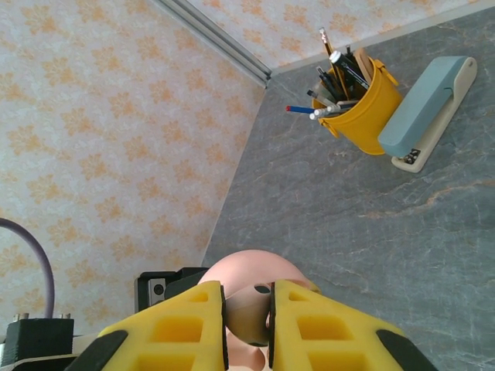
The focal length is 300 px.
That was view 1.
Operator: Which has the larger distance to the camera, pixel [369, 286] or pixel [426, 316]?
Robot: pixel [369, 286]
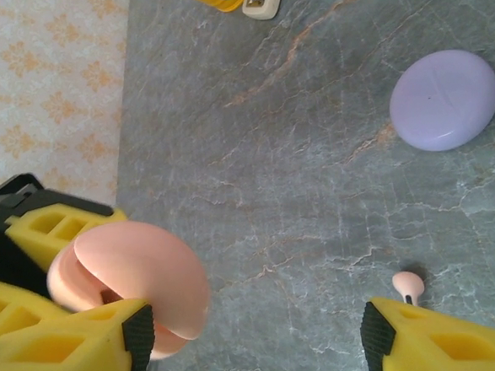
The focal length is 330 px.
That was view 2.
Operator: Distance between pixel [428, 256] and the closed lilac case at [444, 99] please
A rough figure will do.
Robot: 8 centimeters
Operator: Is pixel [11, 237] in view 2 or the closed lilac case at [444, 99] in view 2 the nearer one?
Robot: pixel [11, 237] in view 2
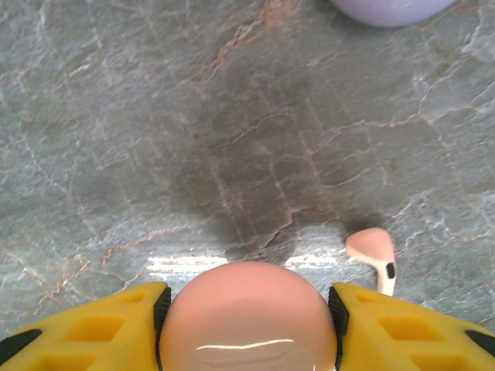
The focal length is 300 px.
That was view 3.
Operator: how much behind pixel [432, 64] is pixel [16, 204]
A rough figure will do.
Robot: 2 centimeters
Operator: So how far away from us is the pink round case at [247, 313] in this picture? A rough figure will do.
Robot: 7 centimeters
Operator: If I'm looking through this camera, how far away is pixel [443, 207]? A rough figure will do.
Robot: 11 centimeters
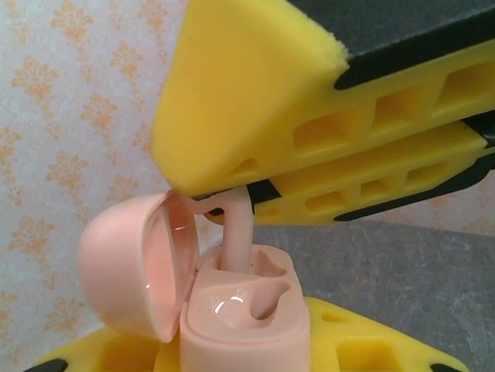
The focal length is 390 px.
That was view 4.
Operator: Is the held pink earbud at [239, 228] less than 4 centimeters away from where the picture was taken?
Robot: no
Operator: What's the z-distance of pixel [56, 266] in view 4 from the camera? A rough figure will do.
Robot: 52 centimeters
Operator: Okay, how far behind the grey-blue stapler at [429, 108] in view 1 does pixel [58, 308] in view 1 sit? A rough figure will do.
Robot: 24 centimeters
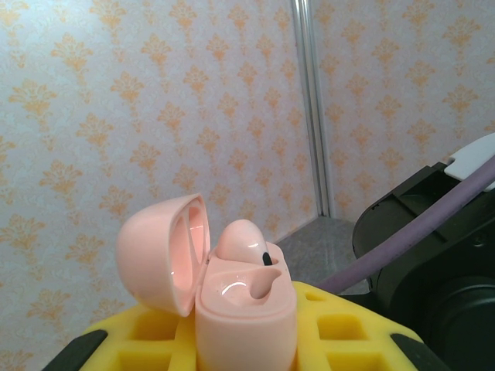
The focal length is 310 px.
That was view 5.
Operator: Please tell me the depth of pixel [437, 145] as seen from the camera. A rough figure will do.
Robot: 65 centimeters
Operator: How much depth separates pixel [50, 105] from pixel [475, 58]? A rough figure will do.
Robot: 10 centimeters
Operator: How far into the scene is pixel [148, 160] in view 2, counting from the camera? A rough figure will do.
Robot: 51 centimeters
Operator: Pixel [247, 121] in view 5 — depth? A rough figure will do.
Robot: 71 centimeters
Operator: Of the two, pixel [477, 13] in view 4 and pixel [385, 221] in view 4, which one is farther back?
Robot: pixel [385, 221] in view 4
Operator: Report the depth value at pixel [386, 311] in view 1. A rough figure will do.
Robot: 36 centimeters
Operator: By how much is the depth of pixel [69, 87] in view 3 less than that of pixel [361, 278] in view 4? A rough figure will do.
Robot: 45 centimeters
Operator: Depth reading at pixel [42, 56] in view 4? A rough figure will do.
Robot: 49 centimeters
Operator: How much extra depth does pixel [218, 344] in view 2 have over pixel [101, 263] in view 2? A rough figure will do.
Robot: 25 centimeters
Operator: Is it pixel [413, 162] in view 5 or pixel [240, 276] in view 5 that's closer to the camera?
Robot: pixel [240, 276] in view 5
